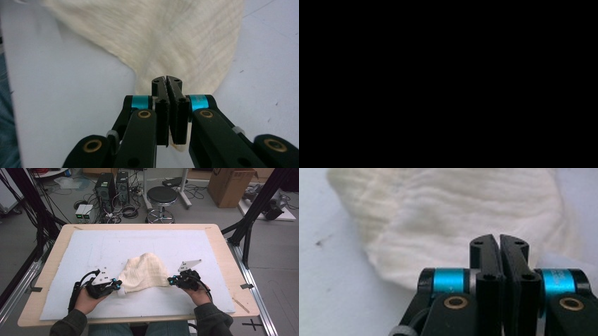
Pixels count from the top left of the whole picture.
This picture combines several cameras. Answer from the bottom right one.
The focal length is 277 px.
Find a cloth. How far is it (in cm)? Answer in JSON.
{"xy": [454, 182], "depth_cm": 18.1}
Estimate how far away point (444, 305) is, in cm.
7.2
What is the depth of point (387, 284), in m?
0.19
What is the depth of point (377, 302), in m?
0.18
